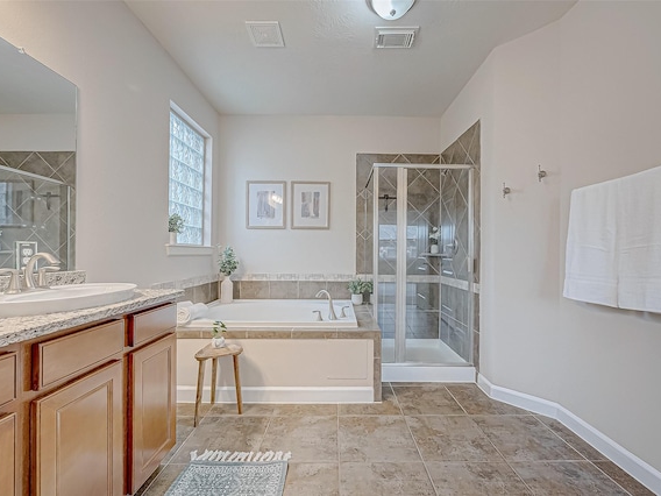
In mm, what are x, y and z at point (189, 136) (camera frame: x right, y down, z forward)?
(-1375, -1084, 3313)

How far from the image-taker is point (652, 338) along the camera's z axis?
160cm

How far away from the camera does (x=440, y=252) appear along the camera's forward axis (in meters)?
3.33

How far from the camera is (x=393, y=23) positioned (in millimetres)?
2271

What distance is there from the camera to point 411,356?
3.09 meters

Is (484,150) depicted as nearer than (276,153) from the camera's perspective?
Yes

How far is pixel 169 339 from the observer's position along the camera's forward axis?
67.0 inches

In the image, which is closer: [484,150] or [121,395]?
[121,395]

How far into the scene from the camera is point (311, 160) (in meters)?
3.88

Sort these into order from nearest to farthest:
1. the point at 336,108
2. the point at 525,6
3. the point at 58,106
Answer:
1. the point at 58,106
2. the point at 525,6
3. the point at 336,108

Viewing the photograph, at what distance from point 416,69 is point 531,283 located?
1963 millimetres

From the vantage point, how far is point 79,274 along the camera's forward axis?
1770 millimetres

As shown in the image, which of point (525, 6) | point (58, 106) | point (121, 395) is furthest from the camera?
point (525, 6)

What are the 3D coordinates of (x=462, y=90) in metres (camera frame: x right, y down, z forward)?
(1.27, -1.51, 3.18)

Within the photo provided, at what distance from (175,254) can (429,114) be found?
3029mm

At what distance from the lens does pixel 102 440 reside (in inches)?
48.9

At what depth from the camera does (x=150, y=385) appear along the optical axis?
1516mm

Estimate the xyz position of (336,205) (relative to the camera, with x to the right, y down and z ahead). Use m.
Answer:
(0.08, -0.49, 3.89)

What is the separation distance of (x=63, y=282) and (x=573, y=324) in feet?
9.64

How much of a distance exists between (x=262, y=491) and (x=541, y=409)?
6.38 feet

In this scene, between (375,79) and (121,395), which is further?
(375,79)

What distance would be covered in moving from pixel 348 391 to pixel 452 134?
2738 mm

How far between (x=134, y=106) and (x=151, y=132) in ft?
0.77
